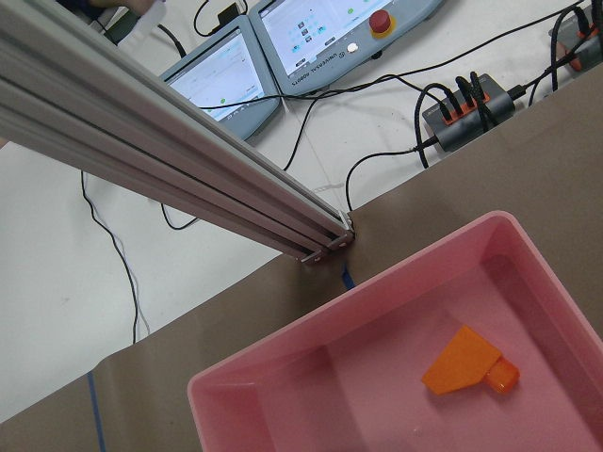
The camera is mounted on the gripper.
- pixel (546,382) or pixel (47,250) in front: pixel (546,382)
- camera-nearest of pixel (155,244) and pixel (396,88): pixel (396,88)
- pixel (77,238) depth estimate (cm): 87.0
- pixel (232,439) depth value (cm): 41.5
